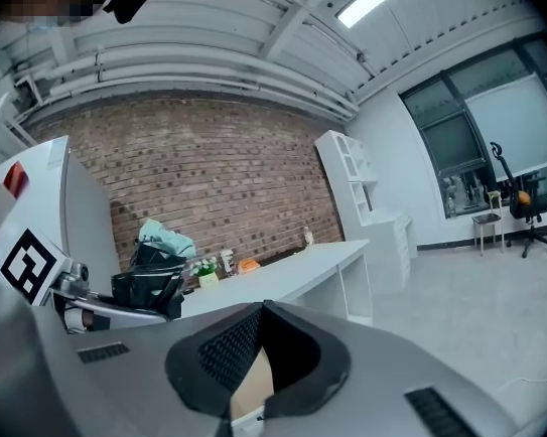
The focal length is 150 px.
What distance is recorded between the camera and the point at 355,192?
1.586 metres

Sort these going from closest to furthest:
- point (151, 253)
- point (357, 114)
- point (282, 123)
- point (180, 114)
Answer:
point (151, 253)
point (180, 114)
point (282, 123)
point (357, 114)

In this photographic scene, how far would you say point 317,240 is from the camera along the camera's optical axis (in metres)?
1.535

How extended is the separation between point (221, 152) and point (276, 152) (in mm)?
567

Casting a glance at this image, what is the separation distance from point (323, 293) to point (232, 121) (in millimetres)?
1628

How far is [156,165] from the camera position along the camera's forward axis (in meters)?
0.889

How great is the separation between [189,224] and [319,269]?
2.826 feet

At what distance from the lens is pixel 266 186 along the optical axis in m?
1.337

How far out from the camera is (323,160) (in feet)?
5.673

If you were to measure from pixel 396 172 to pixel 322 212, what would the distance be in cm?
150.0

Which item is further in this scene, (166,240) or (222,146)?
(222,146)

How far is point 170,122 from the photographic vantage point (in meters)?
0.980

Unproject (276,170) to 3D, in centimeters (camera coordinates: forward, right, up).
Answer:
(143.3, 3.1, 45.9)

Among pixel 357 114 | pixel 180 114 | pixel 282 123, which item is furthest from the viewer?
pixel 357 114

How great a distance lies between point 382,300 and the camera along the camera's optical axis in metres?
1.188

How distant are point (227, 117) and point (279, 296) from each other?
4.987 ft

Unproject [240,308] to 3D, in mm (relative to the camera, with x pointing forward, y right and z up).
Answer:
(92, -22, -61)

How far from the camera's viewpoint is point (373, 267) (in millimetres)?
1413

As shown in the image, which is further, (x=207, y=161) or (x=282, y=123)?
(x=282, y=123)

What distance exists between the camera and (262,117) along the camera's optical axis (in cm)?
149.0

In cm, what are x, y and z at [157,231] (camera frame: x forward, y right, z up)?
(15.7, -14.1, -1.4)

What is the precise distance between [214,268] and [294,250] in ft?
2.179

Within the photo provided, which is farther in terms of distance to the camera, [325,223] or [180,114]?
[325,223]
